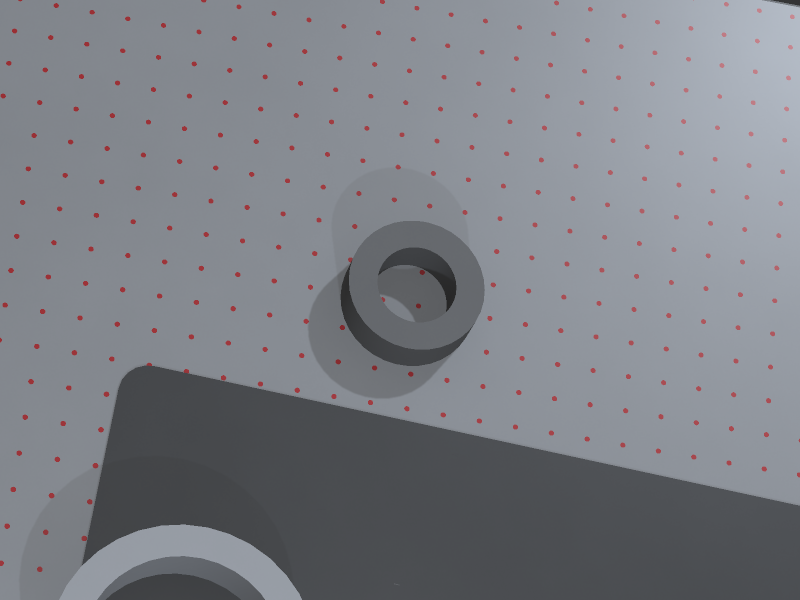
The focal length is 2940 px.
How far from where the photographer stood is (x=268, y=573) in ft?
3.622

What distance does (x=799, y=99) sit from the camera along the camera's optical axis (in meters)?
1.251

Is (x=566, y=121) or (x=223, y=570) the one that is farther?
(x=566, y=121)

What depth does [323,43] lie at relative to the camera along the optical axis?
3.992ft

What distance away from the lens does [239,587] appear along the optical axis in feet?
3.653

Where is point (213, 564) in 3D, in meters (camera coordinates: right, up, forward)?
(-0.070, -0.100, 1.105)

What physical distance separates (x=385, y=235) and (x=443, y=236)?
0.078ft

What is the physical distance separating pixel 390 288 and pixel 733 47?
19.3cm

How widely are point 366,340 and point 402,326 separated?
0.017 m

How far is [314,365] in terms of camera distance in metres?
1.164

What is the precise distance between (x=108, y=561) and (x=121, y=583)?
1.8 cm

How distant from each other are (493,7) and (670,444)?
7.97 inches

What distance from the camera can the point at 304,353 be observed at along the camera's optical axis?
1.165m

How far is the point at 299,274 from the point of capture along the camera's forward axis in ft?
3.862

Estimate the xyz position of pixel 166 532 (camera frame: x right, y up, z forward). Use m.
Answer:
(-0.088, -0.087, 1.102)

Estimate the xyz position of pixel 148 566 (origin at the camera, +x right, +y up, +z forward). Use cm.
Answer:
(-9.5, -10.0, 110.5)

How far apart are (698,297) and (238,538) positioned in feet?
0.750

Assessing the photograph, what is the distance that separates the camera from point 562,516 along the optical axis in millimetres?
1161

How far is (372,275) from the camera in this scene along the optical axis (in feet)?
3.813
